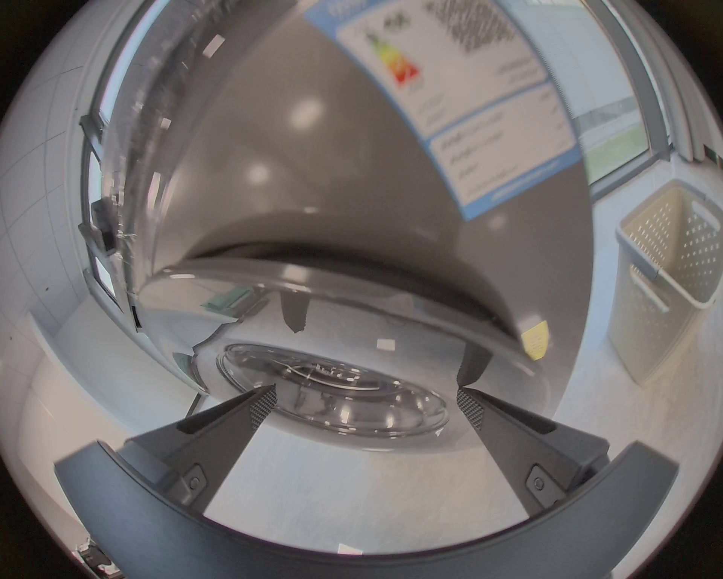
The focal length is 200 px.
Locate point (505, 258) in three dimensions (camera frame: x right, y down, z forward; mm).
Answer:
(69, -15, 82)

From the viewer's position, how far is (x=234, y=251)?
101 millimetres

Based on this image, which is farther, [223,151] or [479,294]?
[479,294]

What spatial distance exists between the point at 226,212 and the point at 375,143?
81mm

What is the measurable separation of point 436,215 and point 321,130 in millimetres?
58

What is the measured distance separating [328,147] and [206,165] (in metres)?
0.065

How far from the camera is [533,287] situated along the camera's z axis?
0.290 ft

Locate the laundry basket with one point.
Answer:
[664, 278]

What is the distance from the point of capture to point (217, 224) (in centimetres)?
9.0

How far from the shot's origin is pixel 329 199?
7.9 cm

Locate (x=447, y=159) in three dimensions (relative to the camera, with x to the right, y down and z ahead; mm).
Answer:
(32, -50, 63)

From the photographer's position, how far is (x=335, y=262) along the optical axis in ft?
0.327

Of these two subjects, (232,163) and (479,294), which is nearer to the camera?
(232,163)

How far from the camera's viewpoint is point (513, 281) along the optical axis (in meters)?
0.088

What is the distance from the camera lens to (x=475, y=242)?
81mm

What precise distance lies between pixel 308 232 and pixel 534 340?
0.164 m

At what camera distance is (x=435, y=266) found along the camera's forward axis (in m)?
0.091
